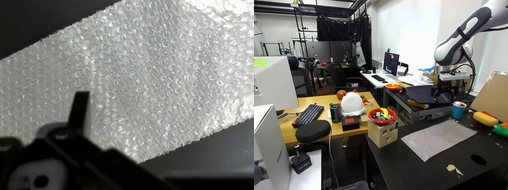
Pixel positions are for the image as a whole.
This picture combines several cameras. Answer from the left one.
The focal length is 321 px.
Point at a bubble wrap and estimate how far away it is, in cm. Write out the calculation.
Position in the image: (133, 57)
Endpoints: (96, 13), (167, 152)
Apparent size = sqrt((167 - 96)^2 + (152 - 13)^2) = 156 px
Real size ≈ 21.7 cm
Distance from the camera = focal length * real size / apparent size = 321 * 21.7 / 156 = 44.7 cm
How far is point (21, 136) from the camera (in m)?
0.459
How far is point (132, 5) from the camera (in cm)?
41.9
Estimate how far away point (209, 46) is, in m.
0.420
